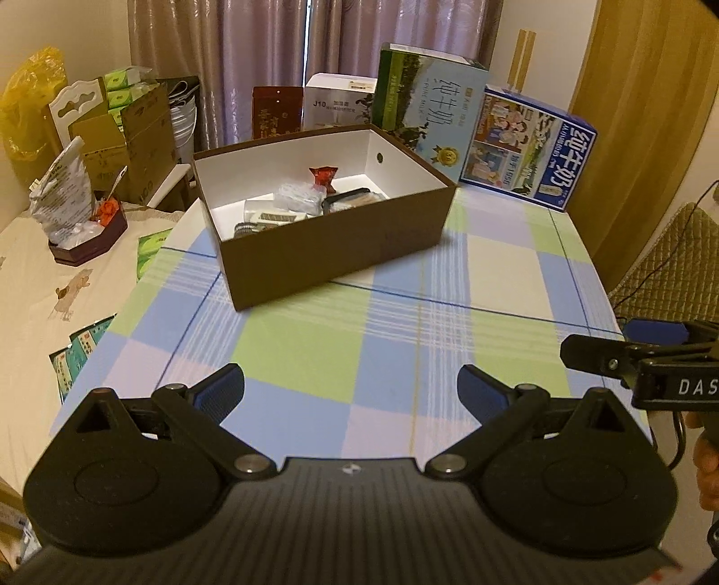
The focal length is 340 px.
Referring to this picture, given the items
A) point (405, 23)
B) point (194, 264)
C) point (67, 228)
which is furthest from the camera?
point (405, 23)

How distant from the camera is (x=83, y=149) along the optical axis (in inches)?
32.60

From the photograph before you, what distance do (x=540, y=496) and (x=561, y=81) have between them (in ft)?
3.116

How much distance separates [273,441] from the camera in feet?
1.019

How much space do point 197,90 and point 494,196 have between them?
143.2 cm

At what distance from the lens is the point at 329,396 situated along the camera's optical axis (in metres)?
0.353

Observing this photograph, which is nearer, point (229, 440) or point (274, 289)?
point (229, 440)

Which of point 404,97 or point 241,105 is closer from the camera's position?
point 404,97

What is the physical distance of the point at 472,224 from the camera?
0.600m

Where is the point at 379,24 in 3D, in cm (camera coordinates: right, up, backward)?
(12.5, 113.7, -112.6)

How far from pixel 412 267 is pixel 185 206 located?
134.5 cm

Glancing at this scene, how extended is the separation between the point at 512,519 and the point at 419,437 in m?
0.315

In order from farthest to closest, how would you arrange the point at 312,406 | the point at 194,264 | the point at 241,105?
the point at 241,105 → the point at 194,264 → the point at 312,406

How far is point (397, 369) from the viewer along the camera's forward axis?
1.265ft

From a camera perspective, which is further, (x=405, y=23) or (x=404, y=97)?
(x=405, y=23)

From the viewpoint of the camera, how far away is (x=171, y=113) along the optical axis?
1.181 m

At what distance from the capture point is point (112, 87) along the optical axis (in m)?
0.941

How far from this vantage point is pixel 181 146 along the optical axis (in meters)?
1.340

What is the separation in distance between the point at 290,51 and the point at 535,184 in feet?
4.062

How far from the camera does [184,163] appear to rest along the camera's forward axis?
4.669 ft

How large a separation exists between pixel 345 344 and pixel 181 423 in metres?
0.334

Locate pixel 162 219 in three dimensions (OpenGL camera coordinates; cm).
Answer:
(-60.5, 21.3, -94.3)

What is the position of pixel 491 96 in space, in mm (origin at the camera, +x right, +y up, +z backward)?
(282, 380, -552)
